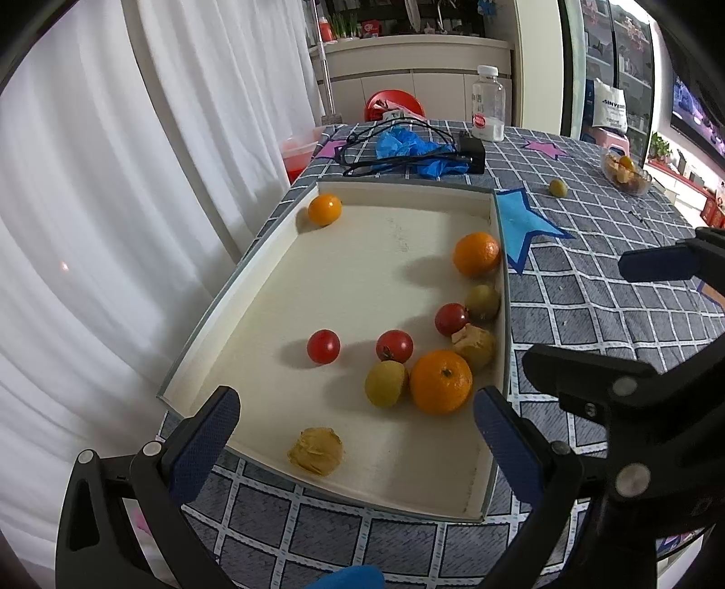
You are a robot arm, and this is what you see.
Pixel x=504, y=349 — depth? 14.2cm
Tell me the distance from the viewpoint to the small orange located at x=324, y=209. 27.4cm
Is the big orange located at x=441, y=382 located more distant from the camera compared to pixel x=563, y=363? yes
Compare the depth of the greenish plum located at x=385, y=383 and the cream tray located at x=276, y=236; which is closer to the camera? the greenish plum
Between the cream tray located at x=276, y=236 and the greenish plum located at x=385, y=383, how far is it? 18.2cm
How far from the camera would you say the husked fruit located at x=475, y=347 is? 15.1cm
